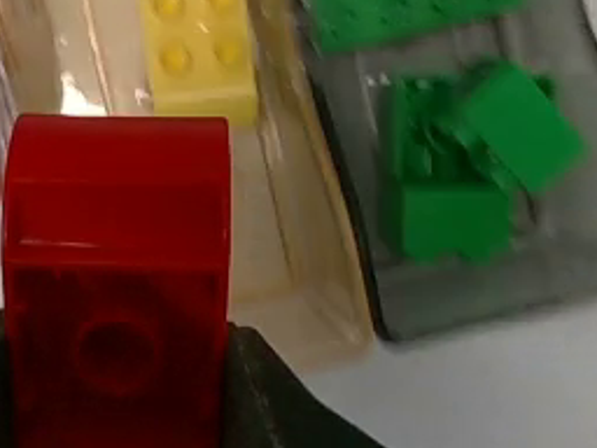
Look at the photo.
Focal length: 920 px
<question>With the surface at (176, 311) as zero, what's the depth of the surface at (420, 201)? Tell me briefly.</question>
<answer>5.8 in.</answer>
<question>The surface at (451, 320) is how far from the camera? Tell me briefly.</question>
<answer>Approximately 9.7 in.</answer>
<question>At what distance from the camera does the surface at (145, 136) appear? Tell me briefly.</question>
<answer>Maybe 5.0 in.</answer>
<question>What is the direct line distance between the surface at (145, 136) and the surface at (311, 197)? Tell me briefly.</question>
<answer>Roughly 6.5 in in a straight line.</answer>
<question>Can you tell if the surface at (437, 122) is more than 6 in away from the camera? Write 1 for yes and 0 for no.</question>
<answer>1</answer>
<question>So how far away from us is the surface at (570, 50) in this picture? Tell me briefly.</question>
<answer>It's about 10.6 in away.</answer>
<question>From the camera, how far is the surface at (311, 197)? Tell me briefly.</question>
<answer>The depth is 11.4 in.</answer>
